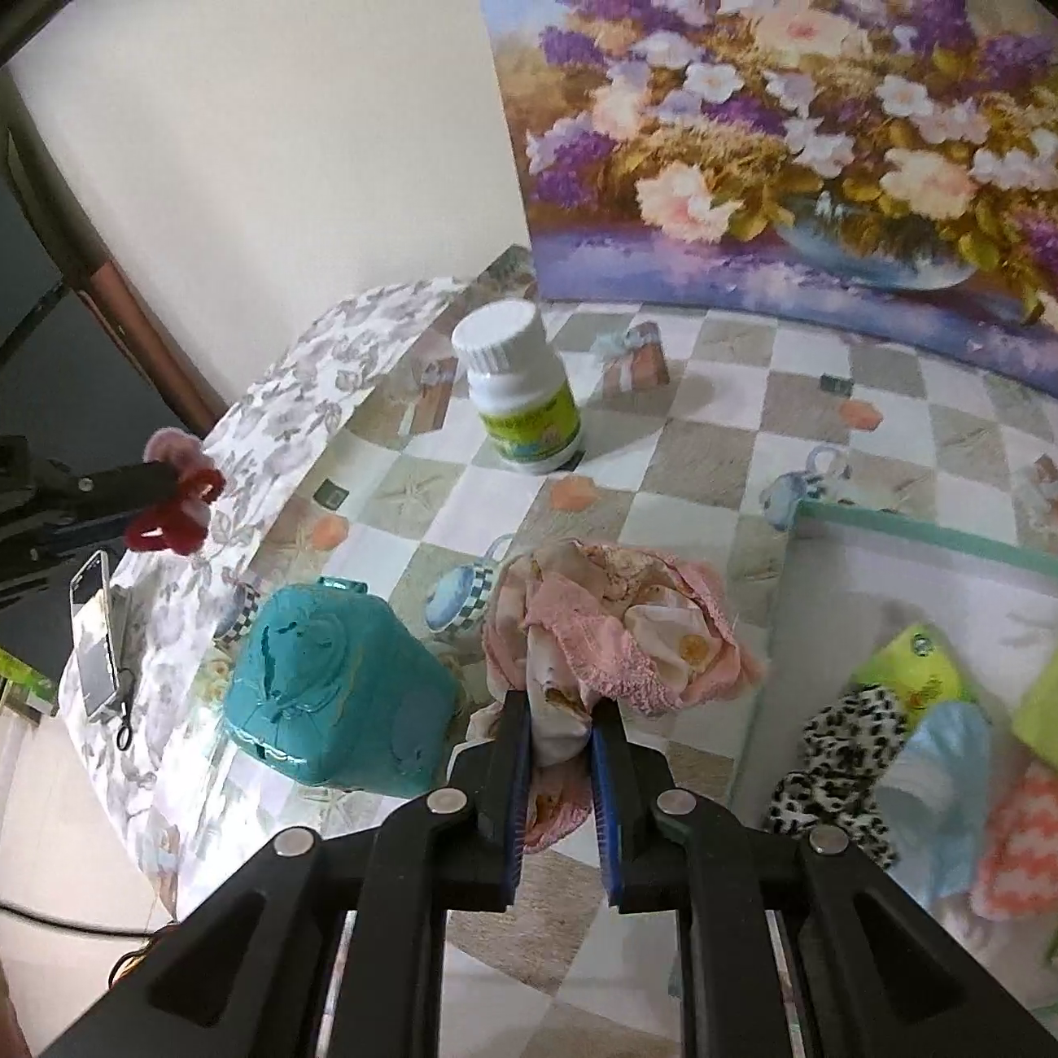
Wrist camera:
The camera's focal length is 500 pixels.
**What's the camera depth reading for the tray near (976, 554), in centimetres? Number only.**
19.1

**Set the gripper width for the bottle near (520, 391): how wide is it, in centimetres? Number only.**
5.6

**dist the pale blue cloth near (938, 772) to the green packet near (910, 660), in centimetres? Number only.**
6.5

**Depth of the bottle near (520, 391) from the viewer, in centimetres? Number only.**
25.9

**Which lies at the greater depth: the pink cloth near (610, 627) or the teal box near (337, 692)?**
teal box

